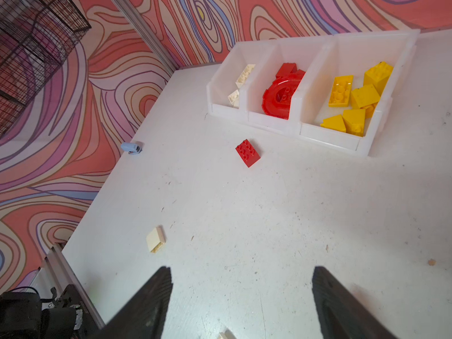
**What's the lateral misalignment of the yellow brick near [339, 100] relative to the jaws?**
Right 17.7 cm

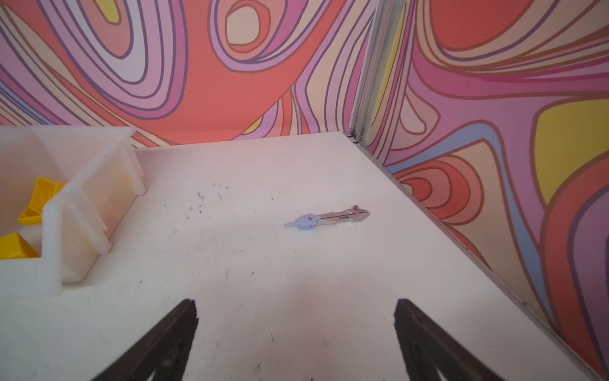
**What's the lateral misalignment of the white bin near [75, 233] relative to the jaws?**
Left 19.4 cm

